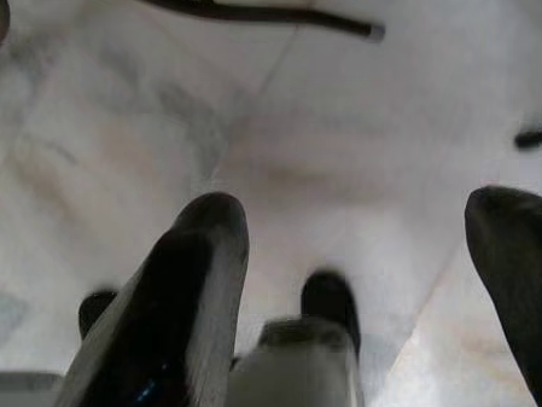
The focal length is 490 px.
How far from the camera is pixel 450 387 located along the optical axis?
62.8cm

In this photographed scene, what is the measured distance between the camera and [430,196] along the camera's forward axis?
639 mm

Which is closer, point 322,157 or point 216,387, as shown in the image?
point 216,387

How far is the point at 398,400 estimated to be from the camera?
0.637 meters

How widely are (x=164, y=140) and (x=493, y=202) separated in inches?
25.02

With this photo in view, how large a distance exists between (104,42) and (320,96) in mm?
322

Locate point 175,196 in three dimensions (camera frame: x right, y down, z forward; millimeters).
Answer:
(-131, -11, 686)

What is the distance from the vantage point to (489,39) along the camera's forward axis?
0.638 metres

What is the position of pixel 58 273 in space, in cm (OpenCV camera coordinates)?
(-29.2, 9.5, 70.5)

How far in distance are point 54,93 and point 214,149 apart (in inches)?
9.77

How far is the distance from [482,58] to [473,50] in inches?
0.65

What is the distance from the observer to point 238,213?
0.317 feet

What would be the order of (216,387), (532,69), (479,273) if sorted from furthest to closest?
1. (532,69)
2. (479,273)
3. (216,387)

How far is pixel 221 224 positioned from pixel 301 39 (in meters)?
0.634

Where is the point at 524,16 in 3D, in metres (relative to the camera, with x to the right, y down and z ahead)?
(0.349, -0.258, 0.635)

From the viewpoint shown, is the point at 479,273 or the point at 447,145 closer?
the point at 479,273

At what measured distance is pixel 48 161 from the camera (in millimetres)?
713

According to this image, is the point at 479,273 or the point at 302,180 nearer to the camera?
the point at 479,273

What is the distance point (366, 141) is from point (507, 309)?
23.04 inches

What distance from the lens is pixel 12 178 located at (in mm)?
719

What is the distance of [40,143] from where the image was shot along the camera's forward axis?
2.348 ft

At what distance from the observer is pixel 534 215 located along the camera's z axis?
78mm

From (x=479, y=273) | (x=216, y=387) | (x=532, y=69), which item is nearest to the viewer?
(x=216, y=387)
